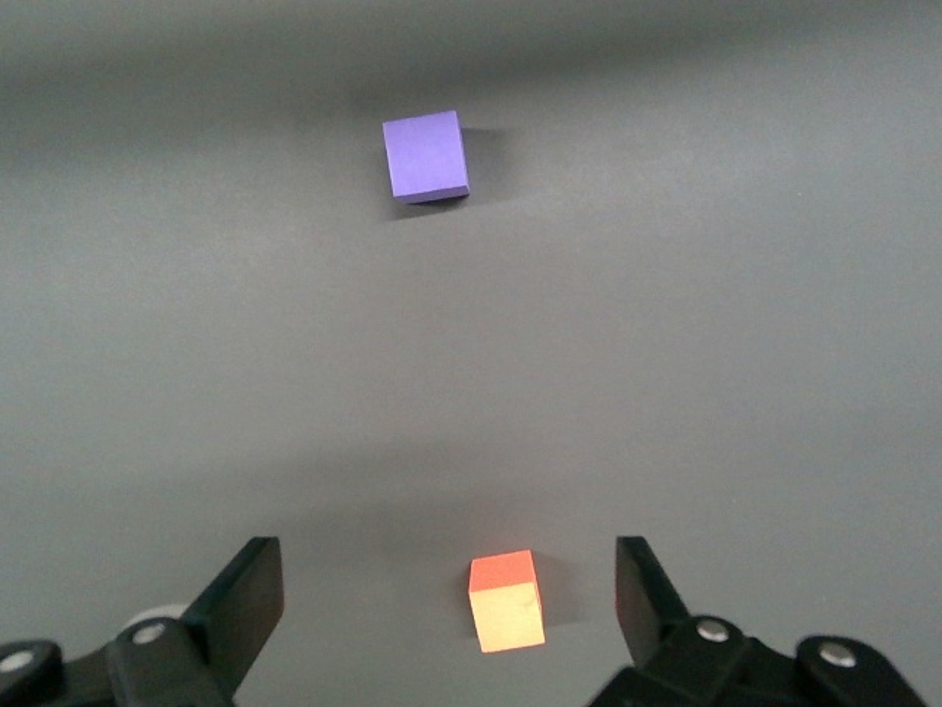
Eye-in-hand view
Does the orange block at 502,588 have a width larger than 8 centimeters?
nope

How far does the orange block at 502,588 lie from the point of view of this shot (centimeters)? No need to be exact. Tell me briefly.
The estimated depth of the orange block at 502,588 from the camera is 52 centimeters.

